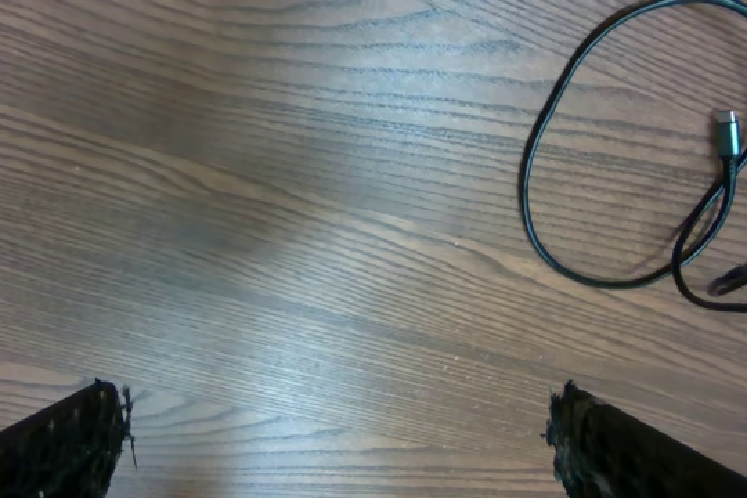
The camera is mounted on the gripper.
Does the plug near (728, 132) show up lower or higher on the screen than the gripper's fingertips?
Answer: higher
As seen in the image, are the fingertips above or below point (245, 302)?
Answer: below
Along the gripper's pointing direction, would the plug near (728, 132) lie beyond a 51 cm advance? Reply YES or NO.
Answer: NO
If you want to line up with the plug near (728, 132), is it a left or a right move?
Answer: right
